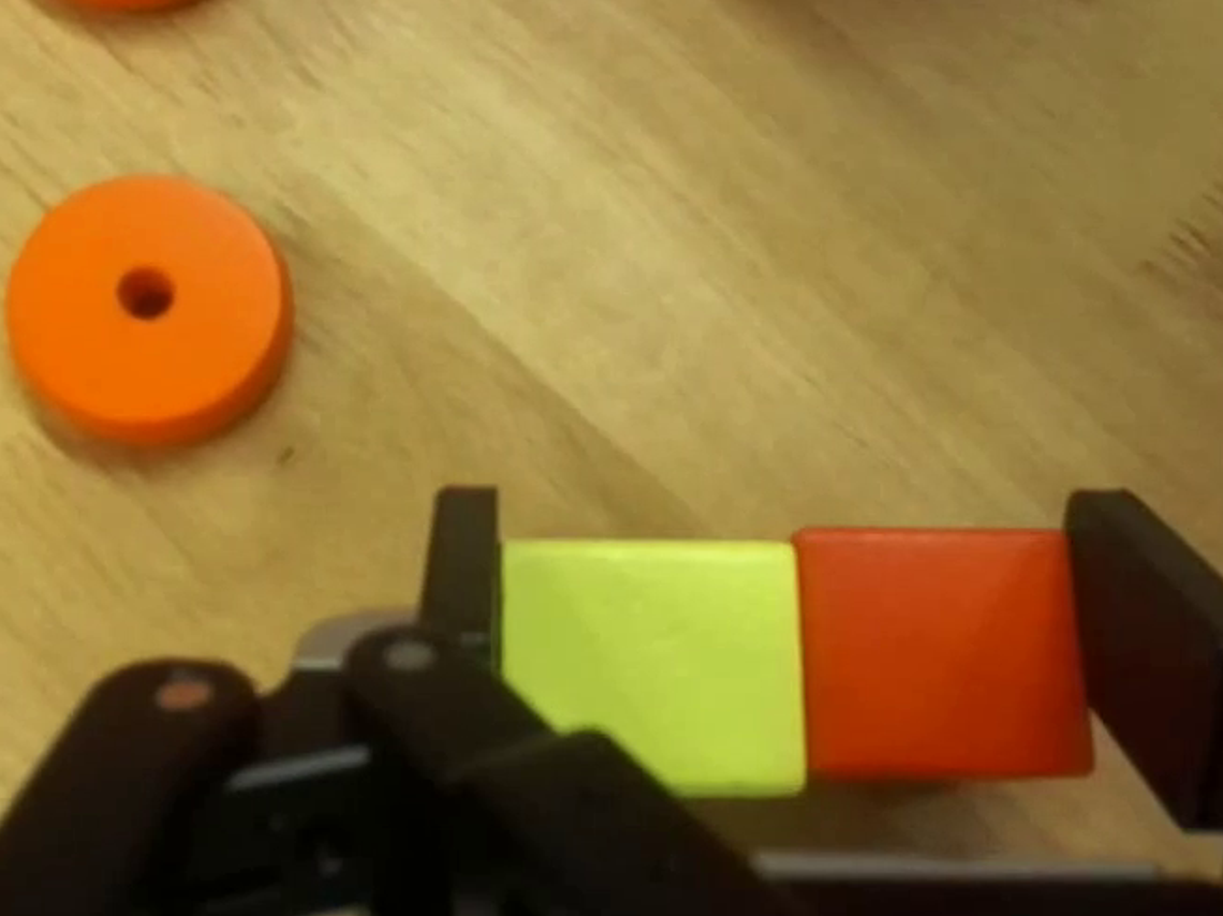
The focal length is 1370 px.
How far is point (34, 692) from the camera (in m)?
0.175
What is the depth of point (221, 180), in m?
0.198
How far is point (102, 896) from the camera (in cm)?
9.0
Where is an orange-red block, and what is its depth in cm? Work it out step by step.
Pixel: (941, 630)
Edges: (804, 656), (1077, 648)
Size in the image = √((1077 - 804)² + (656 - 648)²) = 273 px
Physical size ≈ 3.2 cm
Distance = focal length · physical size / size in the image = 1370 · 3.2 / 273 = 16.1 cm
